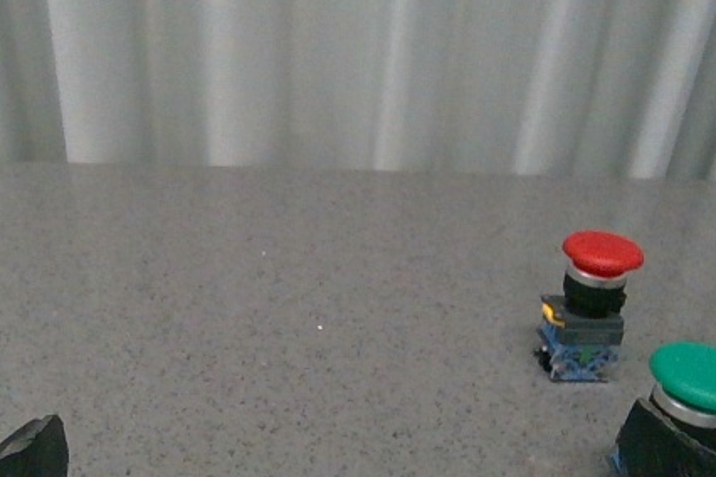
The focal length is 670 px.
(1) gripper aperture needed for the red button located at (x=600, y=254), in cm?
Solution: roughly 3.6 cm
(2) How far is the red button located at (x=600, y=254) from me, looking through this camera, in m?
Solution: roughly 0.333 m
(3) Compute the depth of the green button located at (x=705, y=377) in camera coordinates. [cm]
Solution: roughly 24.7 cm
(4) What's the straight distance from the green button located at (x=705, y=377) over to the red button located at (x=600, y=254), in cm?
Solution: roughly 9.9 cm
